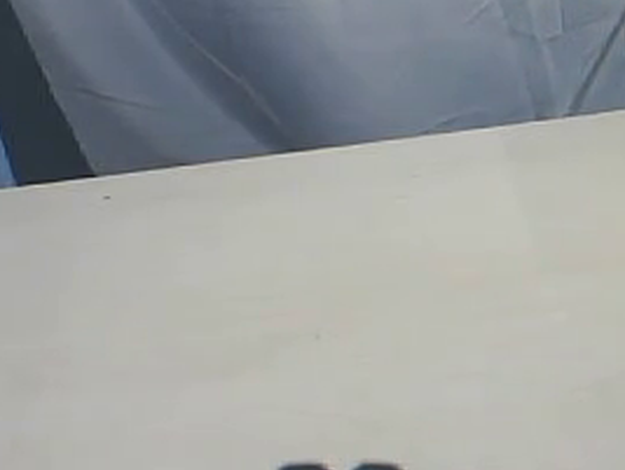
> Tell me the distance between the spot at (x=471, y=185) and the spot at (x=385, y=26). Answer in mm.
257 millimeters
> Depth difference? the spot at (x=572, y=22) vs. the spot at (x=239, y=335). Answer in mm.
290 millimeters
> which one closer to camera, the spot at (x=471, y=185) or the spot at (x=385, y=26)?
the spot at (x=471, y=185)
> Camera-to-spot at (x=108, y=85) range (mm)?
932 millimeters
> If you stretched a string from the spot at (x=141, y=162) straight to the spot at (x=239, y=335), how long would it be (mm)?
466 millimeters
